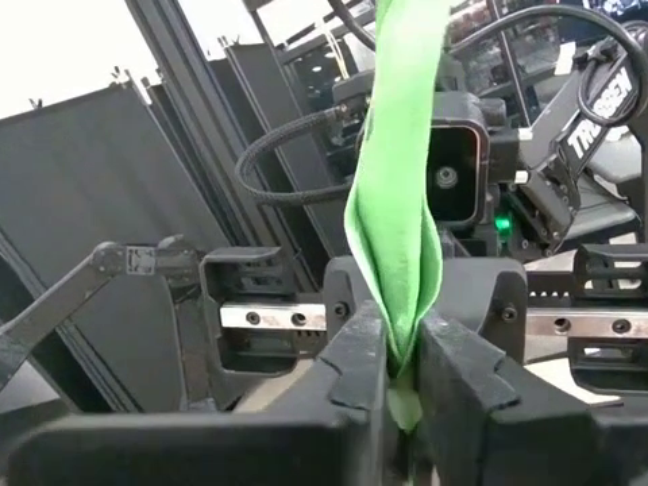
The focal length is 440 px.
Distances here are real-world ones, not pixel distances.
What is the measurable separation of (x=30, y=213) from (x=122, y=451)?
2.13m

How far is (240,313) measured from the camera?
7.45 inches

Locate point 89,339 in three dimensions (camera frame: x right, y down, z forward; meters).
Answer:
(-1.008, 0.418, 1.969)

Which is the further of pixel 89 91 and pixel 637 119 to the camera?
pixel 89 91

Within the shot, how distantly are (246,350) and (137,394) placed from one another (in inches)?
85.63

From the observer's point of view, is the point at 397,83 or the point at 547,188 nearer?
the point at 397,83

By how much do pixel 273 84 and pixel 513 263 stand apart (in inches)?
105.91

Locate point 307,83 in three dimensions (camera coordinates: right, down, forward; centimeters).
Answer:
(-12.5, -125.7, 344.4)

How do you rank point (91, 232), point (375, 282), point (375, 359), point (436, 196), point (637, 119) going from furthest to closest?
point (91, 232) → point (637, 119) → point (436, 196) → point (375, 282) → point (375, 359)

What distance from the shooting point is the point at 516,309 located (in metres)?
0.14

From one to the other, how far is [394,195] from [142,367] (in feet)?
7.48

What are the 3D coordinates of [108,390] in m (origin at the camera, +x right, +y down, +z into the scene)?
(-0.954, 0.659, 2.020)

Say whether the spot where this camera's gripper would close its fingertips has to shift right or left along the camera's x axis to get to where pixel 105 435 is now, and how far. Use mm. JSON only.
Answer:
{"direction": "left", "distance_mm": 38}

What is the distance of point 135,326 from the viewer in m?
2.10

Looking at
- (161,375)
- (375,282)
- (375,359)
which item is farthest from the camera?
(161,375)

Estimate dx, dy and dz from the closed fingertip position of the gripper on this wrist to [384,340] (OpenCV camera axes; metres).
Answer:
(-0.008, 0.001, -0.023)

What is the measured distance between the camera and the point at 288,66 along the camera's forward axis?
3.41 metres

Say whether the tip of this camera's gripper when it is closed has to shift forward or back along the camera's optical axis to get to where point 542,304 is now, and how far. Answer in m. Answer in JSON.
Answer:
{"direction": "forward", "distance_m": 0.052}

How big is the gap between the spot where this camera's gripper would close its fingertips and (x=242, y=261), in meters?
0.10

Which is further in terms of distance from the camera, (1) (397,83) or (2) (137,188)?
(2) (137,188)

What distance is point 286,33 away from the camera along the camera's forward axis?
3284mm

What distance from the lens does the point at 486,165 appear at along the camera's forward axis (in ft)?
0.55

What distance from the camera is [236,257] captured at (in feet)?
0.61

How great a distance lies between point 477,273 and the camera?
0.14 m

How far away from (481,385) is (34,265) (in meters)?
2.13

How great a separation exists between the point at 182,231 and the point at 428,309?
2258 mm

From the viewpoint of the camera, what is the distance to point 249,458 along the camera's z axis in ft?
0.12
